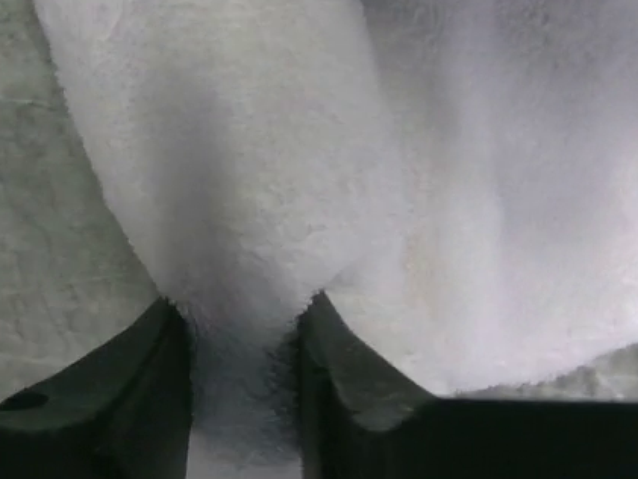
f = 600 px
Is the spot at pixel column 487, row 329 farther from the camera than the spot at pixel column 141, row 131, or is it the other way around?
the spot at pixel column 487, row 329
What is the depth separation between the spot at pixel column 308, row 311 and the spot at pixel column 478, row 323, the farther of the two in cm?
5.5 cm
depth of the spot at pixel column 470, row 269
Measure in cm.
17.1 cm
